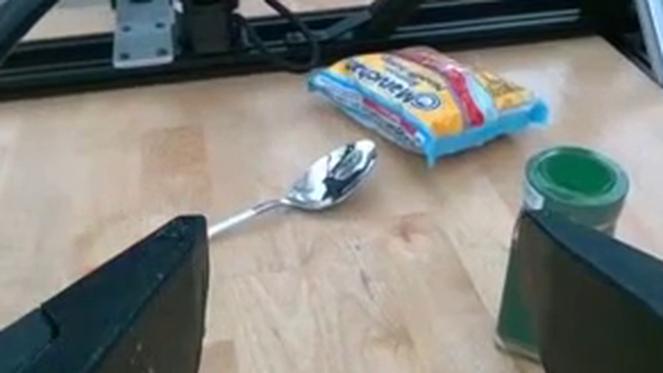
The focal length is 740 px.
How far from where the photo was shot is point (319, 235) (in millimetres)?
465

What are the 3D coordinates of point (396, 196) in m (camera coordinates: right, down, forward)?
(0.042, 0.006, 0.496)

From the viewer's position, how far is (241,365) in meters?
0.388

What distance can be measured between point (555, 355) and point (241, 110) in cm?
49.6

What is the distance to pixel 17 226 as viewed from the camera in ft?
1.537

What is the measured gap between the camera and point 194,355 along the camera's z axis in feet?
0.322

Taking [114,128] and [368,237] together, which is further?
[114,128]

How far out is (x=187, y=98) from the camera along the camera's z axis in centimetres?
59.4

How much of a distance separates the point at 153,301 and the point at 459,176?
1.473ft

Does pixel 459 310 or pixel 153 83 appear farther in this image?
pixel 153 83

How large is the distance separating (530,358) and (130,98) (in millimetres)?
370

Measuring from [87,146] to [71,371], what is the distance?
50.6 centimetres

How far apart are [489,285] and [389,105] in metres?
0.146

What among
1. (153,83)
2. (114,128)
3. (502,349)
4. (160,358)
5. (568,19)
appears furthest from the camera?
(568,19)

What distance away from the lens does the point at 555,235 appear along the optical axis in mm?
97

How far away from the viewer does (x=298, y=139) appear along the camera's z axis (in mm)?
546

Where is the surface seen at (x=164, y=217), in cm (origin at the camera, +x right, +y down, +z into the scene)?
(-10.9, 1.9, 47.8)

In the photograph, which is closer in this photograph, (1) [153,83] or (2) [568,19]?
(1) [153,83]

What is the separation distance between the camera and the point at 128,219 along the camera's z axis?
475mm

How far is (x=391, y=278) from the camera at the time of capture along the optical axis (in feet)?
1.435

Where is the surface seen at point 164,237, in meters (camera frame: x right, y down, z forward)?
(-0.022, 0.007, 0.096)

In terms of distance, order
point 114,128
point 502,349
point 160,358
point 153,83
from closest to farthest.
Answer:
1. point 160,358
2. point 502,349
3. point 114,128
4. point 153,83

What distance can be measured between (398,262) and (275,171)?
11.8cm
